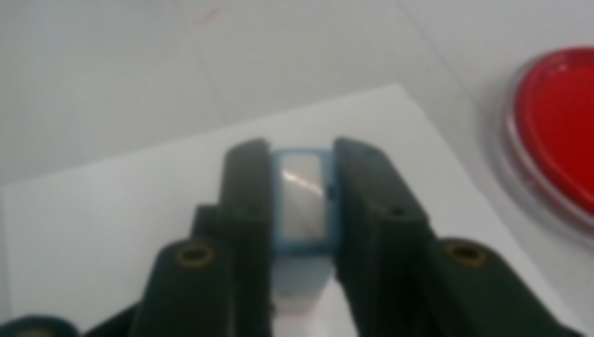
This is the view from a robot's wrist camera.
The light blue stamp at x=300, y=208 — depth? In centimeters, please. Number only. 8.0
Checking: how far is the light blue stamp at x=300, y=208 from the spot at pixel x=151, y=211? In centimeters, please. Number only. 8.1
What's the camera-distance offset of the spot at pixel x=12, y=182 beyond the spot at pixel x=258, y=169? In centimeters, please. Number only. 6.5
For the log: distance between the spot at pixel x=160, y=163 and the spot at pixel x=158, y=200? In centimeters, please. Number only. 1.4
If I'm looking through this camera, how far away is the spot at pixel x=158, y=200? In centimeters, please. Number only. 14.9
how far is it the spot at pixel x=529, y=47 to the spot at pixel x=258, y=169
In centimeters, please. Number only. 16.8
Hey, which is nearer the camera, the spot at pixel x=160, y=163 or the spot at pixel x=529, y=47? spot at pixel x=160, y=163
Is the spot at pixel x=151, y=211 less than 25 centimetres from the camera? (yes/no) yes
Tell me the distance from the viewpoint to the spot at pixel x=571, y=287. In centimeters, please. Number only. 15.2
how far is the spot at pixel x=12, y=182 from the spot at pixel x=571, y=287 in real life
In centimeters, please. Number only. 17.8
